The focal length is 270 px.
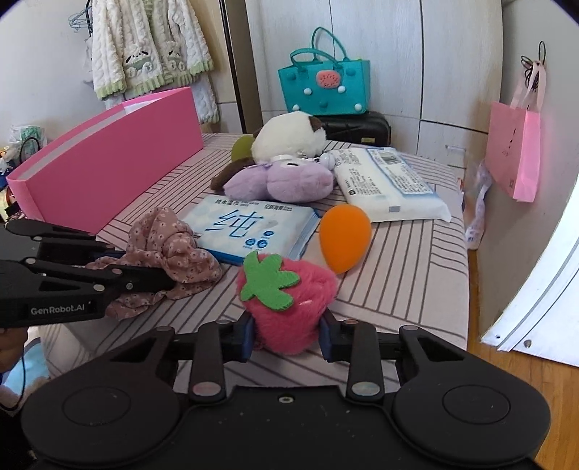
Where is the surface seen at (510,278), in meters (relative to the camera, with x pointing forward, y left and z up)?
(0.622, -0.700, -0.085)

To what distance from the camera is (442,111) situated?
0.851 meters

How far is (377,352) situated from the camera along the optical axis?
7.4 cm

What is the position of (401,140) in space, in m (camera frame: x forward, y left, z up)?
(1.011, -0.497, 0.474)

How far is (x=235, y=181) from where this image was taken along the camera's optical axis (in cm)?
25.0

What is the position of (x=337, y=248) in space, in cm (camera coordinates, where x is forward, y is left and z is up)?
(18.8, -3.6, 0.1)

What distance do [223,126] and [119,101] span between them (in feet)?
2.055

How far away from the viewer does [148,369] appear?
0.062m

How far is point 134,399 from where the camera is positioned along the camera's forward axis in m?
0.048

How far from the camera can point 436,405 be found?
4.6 centimetres

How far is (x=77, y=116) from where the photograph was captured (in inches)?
42.70

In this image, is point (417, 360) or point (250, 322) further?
point (250, 322)

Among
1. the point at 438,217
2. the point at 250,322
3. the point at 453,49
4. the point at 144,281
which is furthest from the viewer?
the point at 453,49

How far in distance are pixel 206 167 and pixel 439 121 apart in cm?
100.3

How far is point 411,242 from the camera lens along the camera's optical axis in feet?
0.697

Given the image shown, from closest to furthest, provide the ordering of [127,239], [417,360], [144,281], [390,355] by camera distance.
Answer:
[417,360], [390,355], [144,281], [127,239]

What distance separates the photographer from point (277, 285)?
128mm

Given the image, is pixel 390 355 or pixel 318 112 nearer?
pixel 390 355

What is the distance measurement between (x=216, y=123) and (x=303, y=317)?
1.462 meters

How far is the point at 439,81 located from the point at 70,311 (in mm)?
1200

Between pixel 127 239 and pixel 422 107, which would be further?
pixel 422 107

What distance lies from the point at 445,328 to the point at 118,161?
376mm

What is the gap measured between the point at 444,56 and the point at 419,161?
83.3 cm
